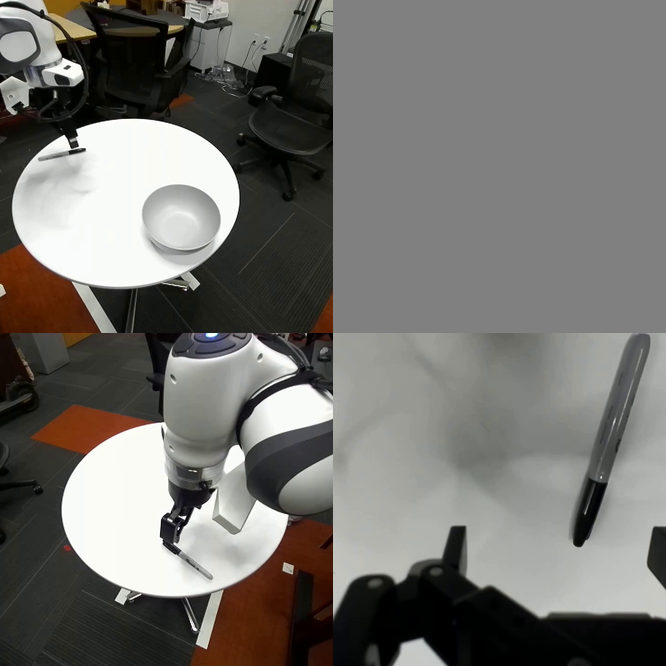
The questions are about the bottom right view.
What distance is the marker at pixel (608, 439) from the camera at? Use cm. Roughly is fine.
Around 22 cm

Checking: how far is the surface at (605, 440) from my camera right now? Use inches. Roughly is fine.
Around 9 in

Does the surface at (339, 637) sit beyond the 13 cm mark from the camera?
No

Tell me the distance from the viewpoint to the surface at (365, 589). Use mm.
Around 103 mm

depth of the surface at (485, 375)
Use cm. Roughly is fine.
Around 21 cm

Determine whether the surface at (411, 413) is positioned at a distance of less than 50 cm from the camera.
Yes

